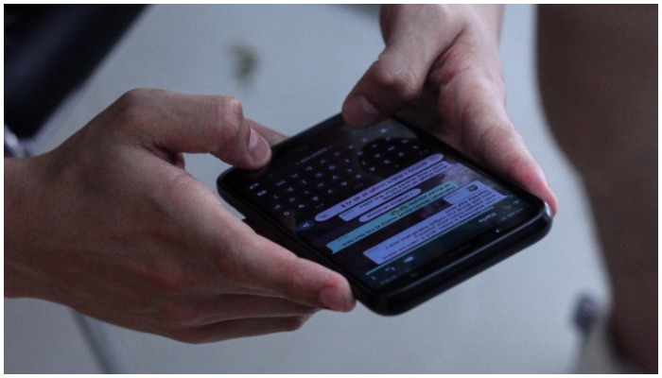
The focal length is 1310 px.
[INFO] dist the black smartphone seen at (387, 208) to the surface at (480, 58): 114 millimeters
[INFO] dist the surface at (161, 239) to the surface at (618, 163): 285 millimeters
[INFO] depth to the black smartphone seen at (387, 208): 541 millimeters
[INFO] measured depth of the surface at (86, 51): 761 millimeters
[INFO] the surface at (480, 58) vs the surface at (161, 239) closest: The surface at (161, 239)
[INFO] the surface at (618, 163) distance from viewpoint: 704 millimeters
